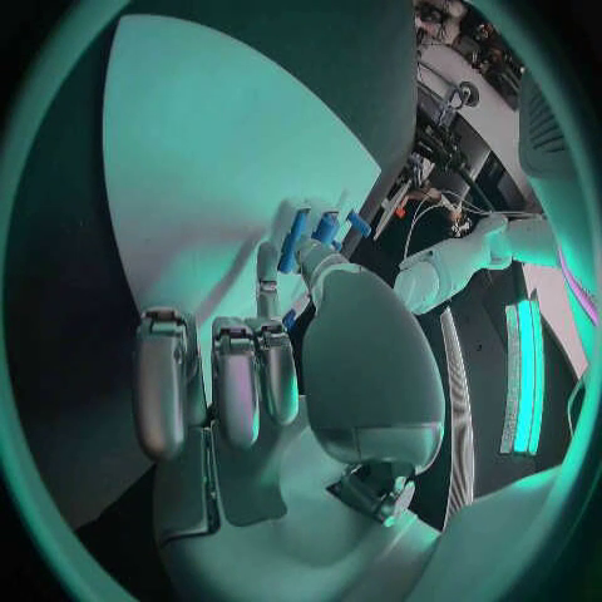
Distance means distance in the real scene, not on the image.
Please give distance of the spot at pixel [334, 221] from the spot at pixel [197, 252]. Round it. Approx. 5 inches.
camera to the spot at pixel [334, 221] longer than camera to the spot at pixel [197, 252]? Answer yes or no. Yes.
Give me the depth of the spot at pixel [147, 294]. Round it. Approx. 3 inches.
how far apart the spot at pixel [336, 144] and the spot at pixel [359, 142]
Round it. Approx. 2 inches.
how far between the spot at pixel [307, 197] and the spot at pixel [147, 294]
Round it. Approx. 5 inches.
